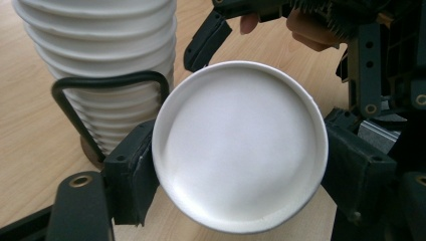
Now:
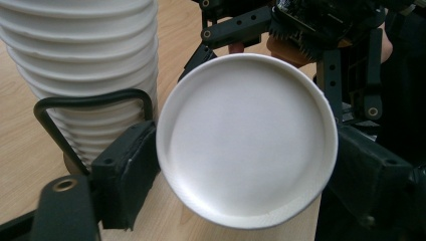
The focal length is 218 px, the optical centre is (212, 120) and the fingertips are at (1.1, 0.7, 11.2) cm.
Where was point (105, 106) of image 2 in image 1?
[122, 89]
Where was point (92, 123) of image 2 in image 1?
[109, 105]
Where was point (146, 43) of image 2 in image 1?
[165, 22]
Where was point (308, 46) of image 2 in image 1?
[339, 21]
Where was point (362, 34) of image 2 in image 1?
[409, 5]
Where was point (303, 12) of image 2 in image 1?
out of view
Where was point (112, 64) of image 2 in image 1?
[129, 44]
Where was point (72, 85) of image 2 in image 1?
[89, 65]
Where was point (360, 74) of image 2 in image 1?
[405, 55]
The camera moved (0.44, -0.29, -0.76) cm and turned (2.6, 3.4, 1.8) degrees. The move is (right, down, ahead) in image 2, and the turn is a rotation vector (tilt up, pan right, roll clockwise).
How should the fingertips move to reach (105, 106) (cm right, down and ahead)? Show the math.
In image 1: (122, 89)
Lens distortion: small
Without the rotation = (122, 89) rotated by (-2.6, -3.4, -1.8) degrees = (106, 101)
Shift in y = 101 - 106 = -5 px, too small to triangulate
Estimated depth ≈ 14.2 cm
Right of the camera = (x - centre x) × depth / focal length = (105 - 212) × 14.2 / 218 = -7.0 cm
Down from the camera = (y - centre y) × depth / focal length = (106 - 120) × 14.2 / 218 = -0.9 cm
From the fingertips = (right, down, depth) - fingertips = (-7.0, -0.9, 14.2) - (1.1, 0.7, 11.2) = (-8.1, -1.6, 3.0) cm
Is that point where the fingertips would close? no
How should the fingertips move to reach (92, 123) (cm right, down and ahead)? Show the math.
In image 1: (109, 105)
Lens distortion: small
Without the rotation = (109, 105) rotated by (-2.6, -3.4, -1.8) degrees = (93, 118)
Shift in y = 118 - 123 = -5 px, too small to triangulate
Estimated depth ≈ 14.9 cm
Right of the camera = (x - centre x) × depth / focal length = (92 - 212) × 14.9 / 218 = -8.2 cm
Down from the camera = (y - centre y) × depth / focal length = (123 - 120) × 14.9 / 218 = 0.2 cm
From the fingertips = (right, down, depth) - fingertips = (-8.2, 0.2, 14.9) - (1.1, 0.7, 11.2) = (-9.3, -0.5, 3.7) cm
Is that point where the fingertips would close? no
